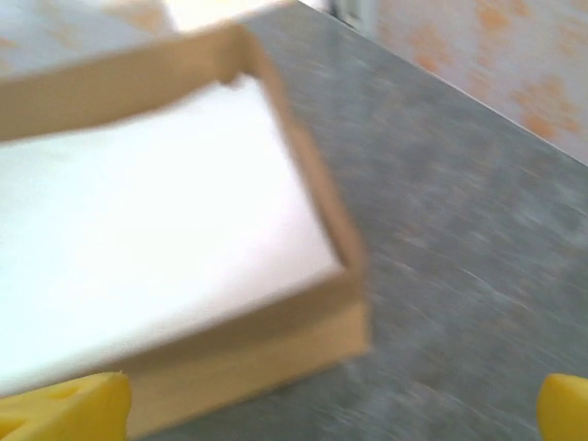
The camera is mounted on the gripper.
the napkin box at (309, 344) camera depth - 15 centimeters
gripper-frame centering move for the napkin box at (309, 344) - left by 1 centimeter; down by 3 centimeters
